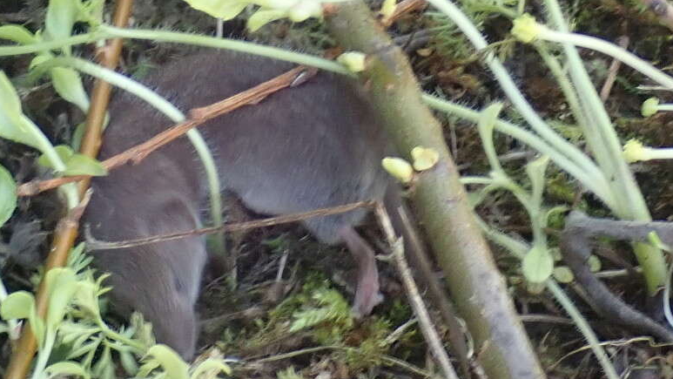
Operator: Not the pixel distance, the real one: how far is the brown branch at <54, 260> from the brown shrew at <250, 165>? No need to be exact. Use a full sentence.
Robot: The brown branch at <54, 260> and the brown shrew at <250, 165> sit about 5 cm from each other.
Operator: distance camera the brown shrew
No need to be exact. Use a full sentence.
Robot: The brown shrew has a depth from the camera of 37 cm.
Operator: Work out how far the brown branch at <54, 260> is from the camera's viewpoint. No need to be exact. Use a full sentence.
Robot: From where the picture was taken, the brown branch at <54, 260> is about 34 cm away.
